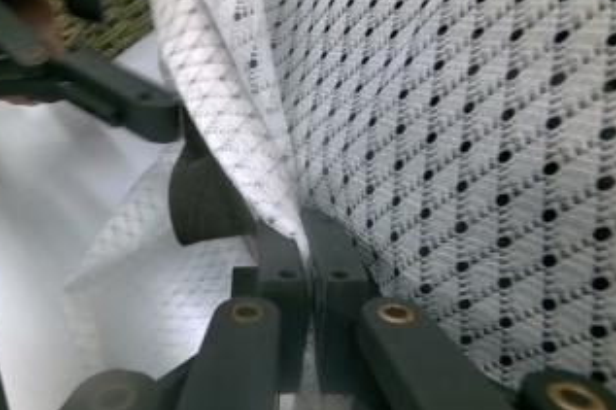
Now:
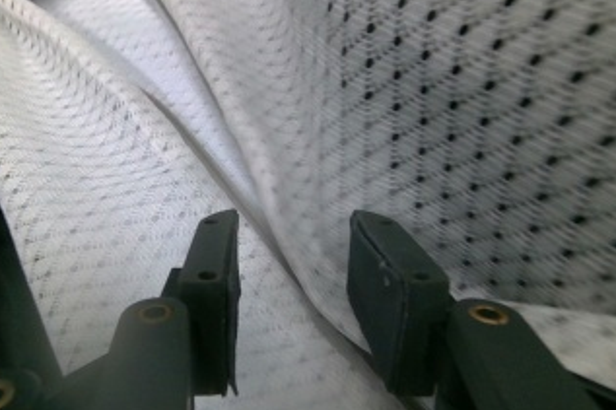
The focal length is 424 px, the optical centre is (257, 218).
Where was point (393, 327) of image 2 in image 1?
on the gripper
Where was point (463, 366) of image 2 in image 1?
on the gripper
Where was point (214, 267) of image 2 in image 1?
on the gripper
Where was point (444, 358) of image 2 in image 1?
on the gripper
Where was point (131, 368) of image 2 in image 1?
on the gripper
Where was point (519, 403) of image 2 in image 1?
on the gripper
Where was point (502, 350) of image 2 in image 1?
on the gripper
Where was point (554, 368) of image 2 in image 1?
on the gripper
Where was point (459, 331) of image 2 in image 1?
on the gripper
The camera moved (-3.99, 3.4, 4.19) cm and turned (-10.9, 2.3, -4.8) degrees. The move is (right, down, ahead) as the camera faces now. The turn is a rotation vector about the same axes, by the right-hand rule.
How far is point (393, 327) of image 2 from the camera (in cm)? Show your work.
Match in image 1: it moves with the camera, so can't triangulate
Estimated depth ≈ 7.9 cm
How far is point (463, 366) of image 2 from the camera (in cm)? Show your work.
Match in image 1: it moves with the camera, so can't triangulate
Estimated depth ≈ 6.4 cm
